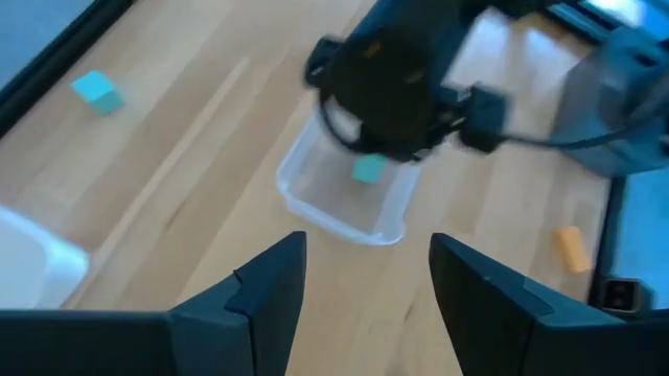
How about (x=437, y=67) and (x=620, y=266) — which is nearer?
(x=437, y=67)

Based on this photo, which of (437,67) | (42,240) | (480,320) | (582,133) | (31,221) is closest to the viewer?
(480,320)

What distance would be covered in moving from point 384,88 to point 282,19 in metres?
0.353

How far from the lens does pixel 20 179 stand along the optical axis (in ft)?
1.118

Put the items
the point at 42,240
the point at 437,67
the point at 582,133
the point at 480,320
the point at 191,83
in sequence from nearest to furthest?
1. the point at 480,320
2. the point at 437,67
3. the point at 42,240
4. the point at 191,83
5. the point at 582,133

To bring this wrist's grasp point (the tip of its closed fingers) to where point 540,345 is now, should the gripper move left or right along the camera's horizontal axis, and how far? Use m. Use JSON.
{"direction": "right", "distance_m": 0.024}

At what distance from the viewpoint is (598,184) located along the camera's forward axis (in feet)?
1.722

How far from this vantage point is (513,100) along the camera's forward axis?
53.0cm

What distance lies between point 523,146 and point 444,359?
1.080ft

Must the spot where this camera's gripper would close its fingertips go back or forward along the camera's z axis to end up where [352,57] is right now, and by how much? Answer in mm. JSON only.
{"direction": "forward", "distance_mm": 73}

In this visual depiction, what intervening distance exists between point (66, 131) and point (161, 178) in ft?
0.367

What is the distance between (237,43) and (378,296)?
37.0 centimetres

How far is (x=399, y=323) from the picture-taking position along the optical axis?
393 mm

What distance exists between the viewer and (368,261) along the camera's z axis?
0.405 metres

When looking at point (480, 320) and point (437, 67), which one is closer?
point (480, 320)

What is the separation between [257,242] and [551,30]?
626 mm

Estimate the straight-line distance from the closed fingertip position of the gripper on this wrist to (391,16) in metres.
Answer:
0.119

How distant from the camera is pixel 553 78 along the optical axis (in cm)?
56.6

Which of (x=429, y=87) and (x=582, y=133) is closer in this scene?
(x=429, y=87)

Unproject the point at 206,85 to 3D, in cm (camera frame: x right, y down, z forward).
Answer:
(-16.3, -13.3, 41.8)

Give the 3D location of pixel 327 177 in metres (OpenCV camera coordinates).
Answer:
(-0.012, -0.019, 0.422)

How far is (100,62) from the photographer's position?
1.291 ft

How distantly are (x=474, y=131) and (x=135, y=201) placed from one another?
345 mm

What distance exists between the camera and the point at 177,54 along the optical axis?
420mm

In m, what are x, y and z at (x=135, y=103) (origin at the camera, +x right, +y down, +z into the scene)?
(-0.235, -0.103, 0.390)

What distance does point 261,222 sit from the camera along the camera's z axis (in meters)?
0.388

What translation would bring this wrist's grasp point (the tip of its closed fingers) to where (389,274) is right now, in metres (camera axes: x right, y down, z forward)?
(0.052, 0.079, 0.297)
